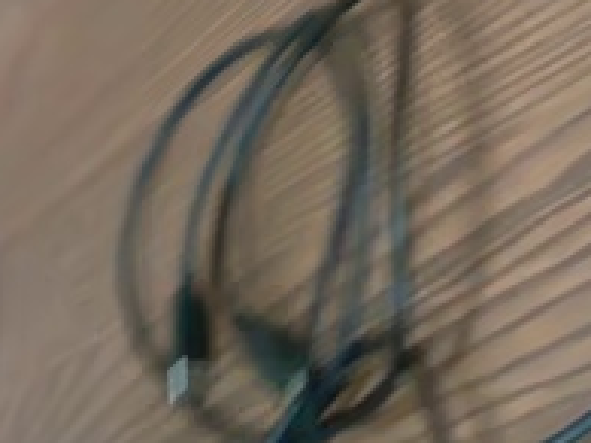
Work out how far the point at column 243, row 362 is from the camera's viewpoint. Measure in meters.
0.360
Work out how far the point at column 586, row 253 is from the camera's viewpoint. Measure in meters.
0.241
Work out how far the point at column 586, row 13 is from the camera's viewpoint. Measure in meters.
0.258
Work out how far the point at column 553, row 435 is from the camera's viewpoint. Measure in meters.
0.238
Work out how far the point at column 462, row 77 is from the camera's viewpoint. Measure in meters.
0.295
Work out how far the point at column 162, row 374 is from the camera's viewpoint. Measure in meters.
0.408
